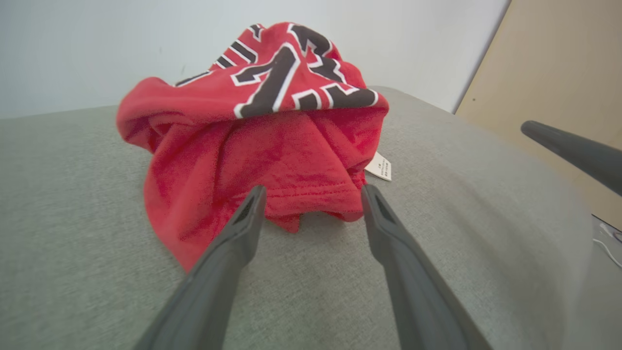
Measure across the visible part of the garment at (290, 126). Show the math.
True size: about 15.6 cm
Opposite edges: (146, 177), (381, 95)
Size in the image = sqrt((381 - 146)^2 + (177 - 95)^2) = 249 px
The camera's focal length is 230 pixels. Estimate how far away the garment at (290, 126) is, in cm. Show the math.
Depth = focal length * true size / size in the image = 230 * 15.6 / 249 = 14.4 cm
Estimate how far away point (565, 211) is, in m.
0.282
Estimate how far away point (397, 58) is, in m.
0.770
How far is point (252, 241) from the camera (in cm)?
8.7
